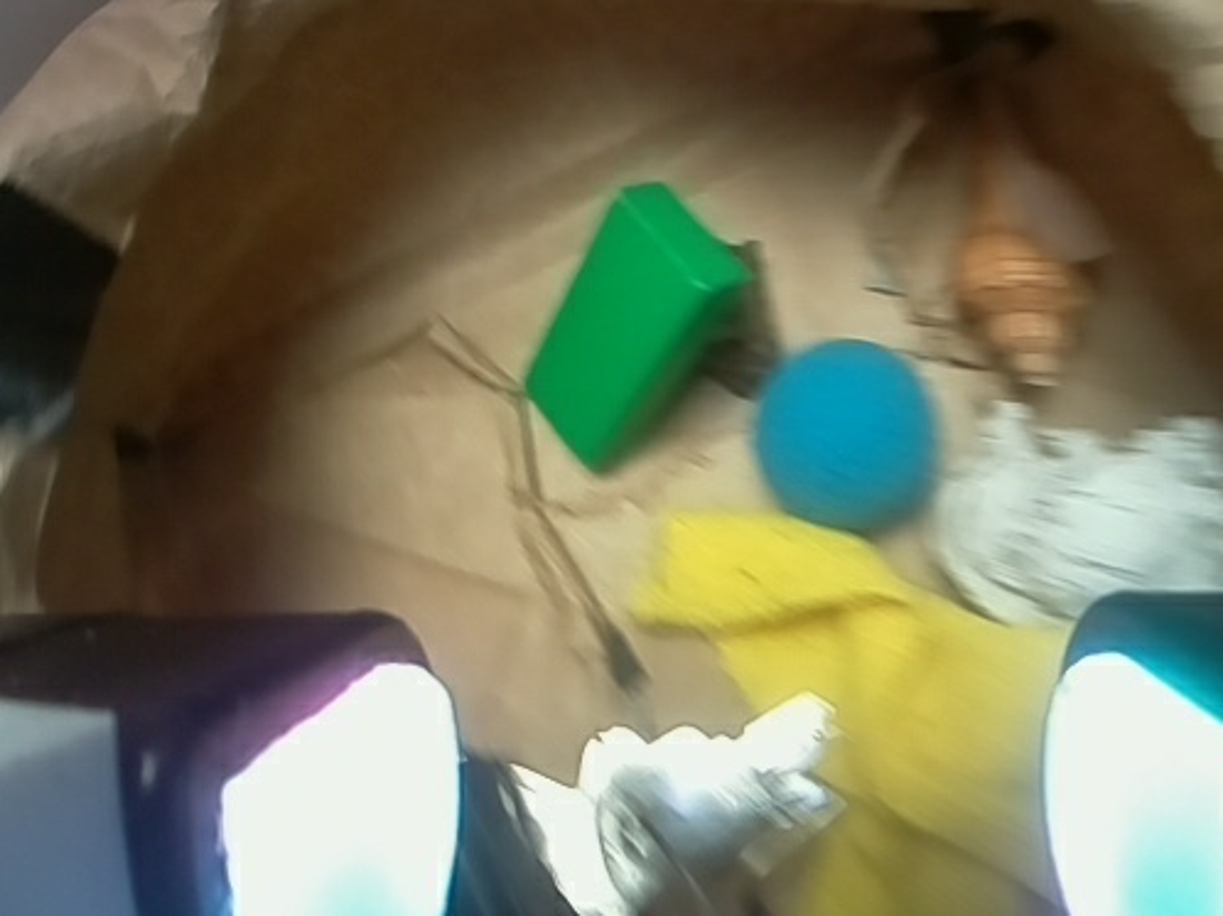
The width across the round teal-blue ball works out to 4 centimetres.
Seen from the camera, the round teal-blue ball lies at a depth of 17 centimetres.
